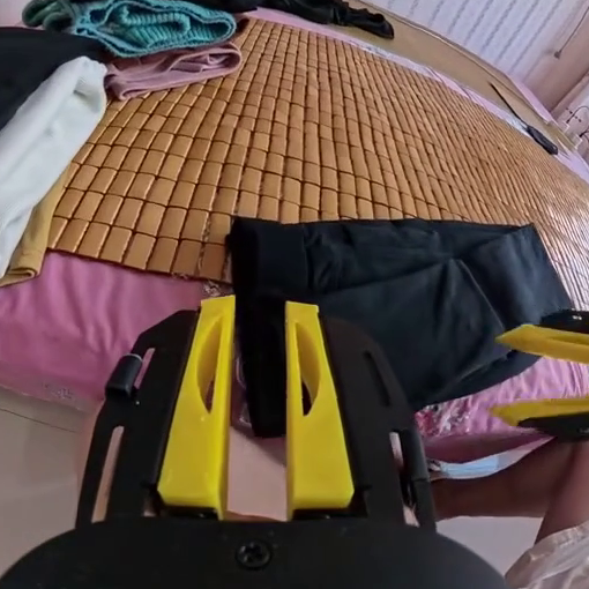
Distance from point column 496, row 217 to point column 45, row 371? (in m) Number only.
0.891
How far is point column 40, row 348 from where the picture was taken? (in m) Number only.
0.297
does point column 45, row 371 sit further than 0.1 m away from the lens
Answer yes or no.
Yes.
Could you estimate how far point column 496, row 217 is from the camera? (in m) Number only.
0.675
Work out how far point column 497, row 546 is from point column 30, row 195. (in m) Number only.
1.779
Say the depth of point column 204, row 51. (in m) Number only.
0.545
